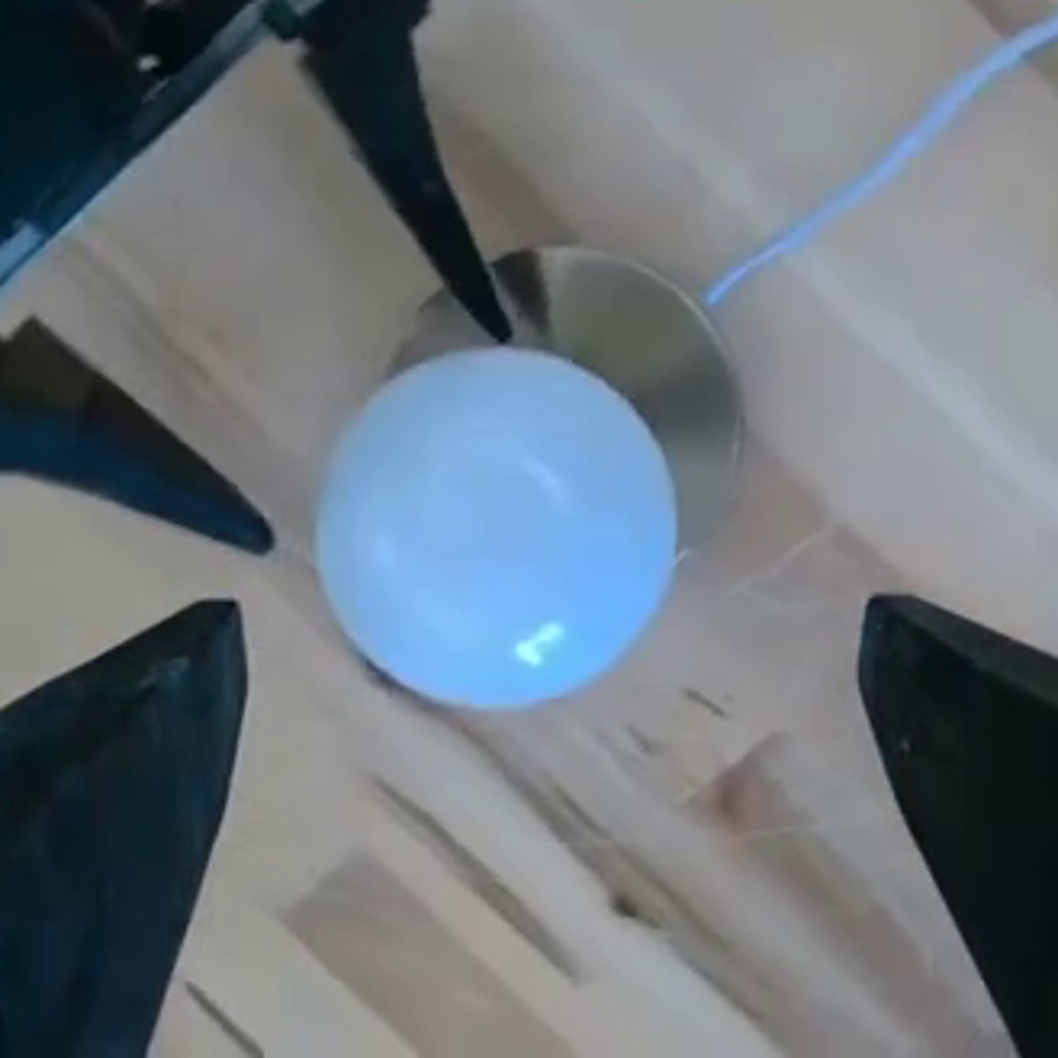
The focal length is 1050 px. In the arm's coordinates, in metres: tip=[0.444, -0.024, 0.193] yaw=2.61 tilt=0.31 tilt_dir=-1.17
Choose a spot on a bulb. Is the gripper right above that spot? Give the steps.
Bulb: at (496, 522)
Where the gripper would land: (628, 531)
Error right in the picture ≈ -0.020 m
Error up in the picture ≈ 0.001 m
Picture right, in the arm's axes = (cos(yaw), sin(yaw)) = (cos(2.61), sin(2.61)) = (-0.862, 0.507)
Picture up, in the arm's axes = (-sin(yaw), cos(yaw)) = (-0.507, -0.862)
Move = error right × picture right + error up × picture up = -0.020 × (-0.862, 0.507) + 0.001 × (-0.507, -0.862) = (0.017, -0.011) m
New position = tip + move = (0.444, -0.024) + (0.017, -0.011) = (0.461, -0.035) m
Length of the move = √(0.017² + (-0.011)²) = 0.02025 m
Lined up (within 0.02 m)? 0.02025 ≥ 0.02, so no
